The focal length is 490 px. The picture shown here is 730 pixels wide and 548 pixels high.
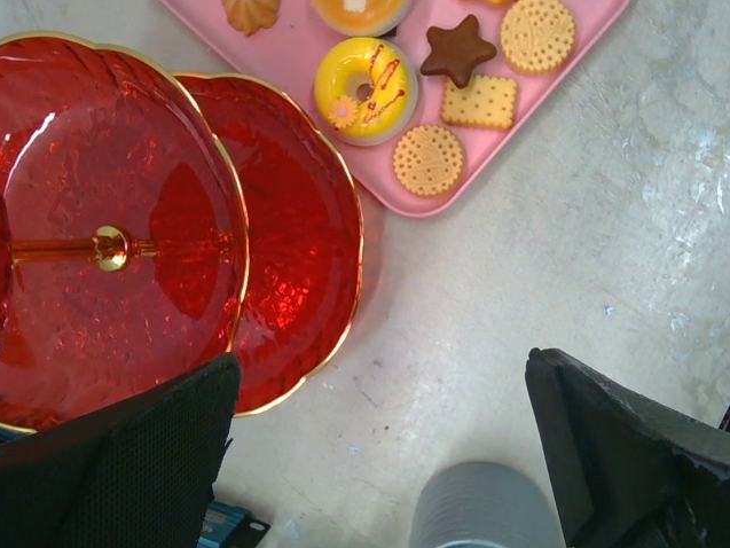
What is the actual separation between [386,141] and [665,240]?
196mm

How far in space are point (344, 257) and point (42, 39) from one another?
18.7cm

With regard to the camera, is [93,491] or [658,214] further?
[658,214]

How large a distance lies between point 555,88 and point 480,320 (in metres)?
0.162

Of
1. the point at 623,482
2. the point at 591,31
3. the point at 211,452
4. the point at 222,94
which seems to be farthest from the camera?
the point at 222,94

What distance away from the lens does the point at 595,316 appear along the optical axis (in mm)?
318

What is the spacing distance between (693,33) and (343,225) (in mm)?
252

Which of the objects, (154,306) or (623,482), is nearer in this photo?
(623,482)

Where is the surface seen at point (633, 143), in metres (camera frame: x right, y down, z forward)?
(0.174, -0.084, 0.301)

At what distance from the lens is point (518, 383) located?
0.336 meters

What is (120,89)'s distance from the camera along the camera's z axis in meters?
0.246

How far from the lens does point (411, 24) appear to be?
329mm

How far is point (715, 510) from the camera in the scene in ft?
0.187

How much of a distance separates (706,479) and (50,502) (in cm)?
9.0

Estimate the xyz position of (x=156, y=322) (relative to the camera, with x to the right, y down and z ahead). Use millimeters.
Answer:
(-108, 26, 269)

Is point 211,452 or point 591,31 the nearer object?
point 211,452

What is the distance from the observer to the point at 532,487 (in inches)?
13.06

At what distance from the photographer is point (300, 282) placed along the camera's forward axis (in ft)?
1.160

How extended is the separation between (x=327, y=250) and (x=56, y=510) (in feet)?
0.883

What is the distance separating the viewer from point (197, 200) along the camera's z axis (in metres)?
0.247

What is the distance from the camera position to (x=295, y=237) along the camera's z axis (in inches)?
13.85

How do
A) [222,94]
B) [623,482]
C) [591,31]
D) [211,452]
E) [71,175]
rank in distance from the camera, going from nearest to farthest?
1. [623,482]
2. [211,452]
3. [71,175]
4. [591,31]
5. [222,94]

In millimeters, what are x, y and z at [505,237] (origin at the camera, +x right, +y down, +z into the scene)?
(97, -25, 329)
